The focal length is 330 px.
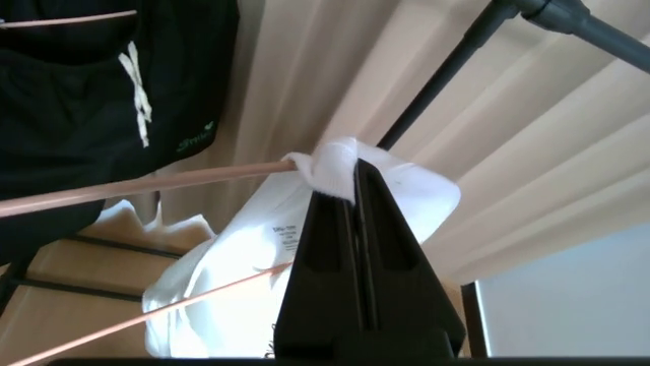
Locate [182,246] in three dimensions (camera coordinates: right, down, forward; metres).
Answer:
(-0.552, 0.244, 1.265)

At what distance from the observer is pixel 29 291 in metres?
1.025

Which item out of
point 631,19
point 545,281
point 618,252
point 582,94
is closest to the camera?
point 631,19

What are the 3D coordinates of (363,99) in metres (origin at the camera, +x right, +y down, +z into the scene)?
(0.082, -0.181, 0.706)

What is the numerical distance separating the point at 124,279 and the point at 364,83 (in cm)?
106.3

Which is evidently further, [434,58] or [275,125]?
[275,125]

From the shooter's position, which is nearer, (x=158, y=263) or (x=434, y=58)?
(x=434, y=58)

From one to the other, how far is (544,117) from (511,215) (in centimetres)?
45.5

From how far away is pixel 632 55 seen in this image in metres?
0.334

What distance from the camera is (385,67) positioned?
2.110 feet

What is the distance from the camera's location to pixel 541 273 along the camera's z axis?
124.6 cm

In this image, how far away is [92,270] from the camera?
1116 mm

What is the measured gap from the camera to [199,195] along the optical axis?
3.770 feet

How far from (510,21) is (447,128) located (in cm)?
25.5

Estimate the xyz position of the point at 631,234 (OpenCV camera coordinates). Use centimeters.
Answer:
(95.1, 15.8, 101.4)

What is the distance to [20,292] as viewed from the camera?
39.95 inches

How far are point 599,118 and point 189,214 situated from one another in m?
1.256

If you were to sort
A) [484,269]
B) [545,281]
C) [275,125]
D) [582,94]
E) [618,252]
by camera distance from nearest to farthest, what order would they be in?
[582,94]
[275,125]
[618,252]
[545,281]
[484,269]

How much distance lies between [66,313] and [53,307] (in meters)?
0.044

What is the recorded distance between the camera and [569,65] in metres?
0.596

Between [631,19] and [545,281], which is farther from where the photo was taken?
[545,281]

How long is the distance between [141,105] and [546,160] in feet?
2.912

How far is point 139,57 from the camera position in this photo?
42.6 cm
